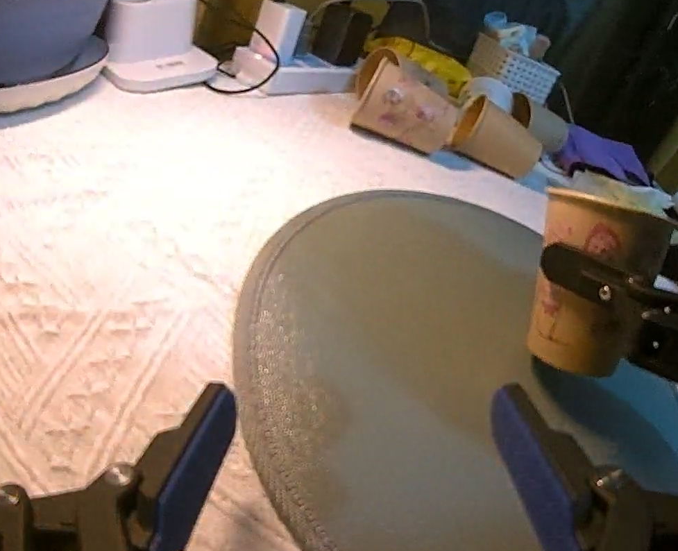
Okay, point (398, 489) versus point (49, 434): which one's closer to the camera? point (49, 434)
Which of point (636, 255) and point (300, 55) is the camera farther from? point (300, 55)
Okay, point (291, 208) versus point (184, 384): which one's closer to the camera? point (184, 384)
